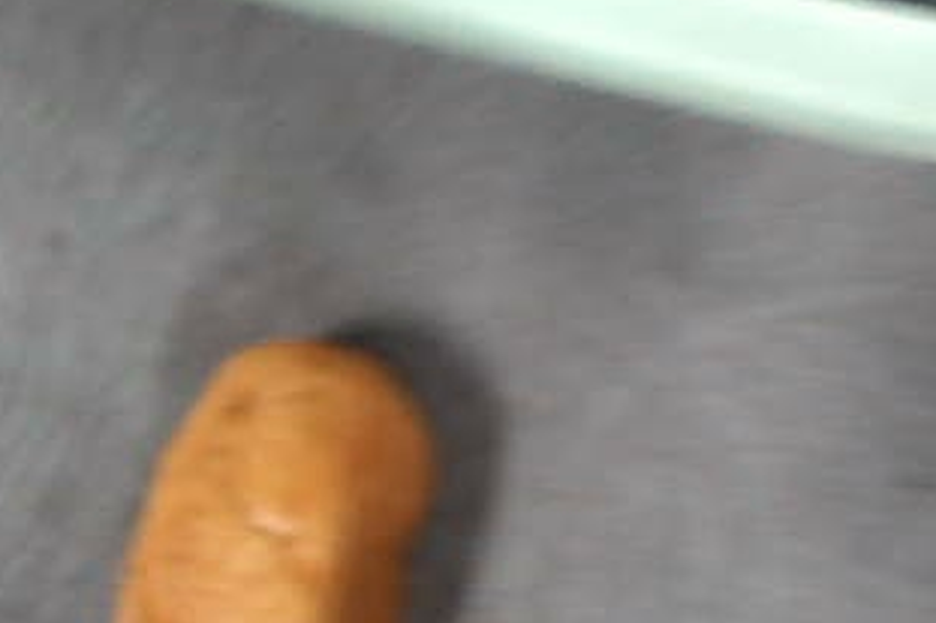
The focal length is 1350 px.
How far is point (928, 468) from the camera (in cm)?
25.4
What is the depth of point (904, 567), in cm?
25.3
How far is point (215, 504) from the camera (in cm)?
25.2
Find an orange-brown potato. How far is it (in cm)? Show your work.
Position in the image: (263, 594)
Edges: (133, 538), (400, 610)
Size in the image = √((400 − 133)² + (610 − 538)²) = 277 px
Actual size ≈ 5.5 cm
Distance from the camera = focal length × actual size ÷ size in the image = 1350 × 5.5 ÷ 277 = 26.8 cm
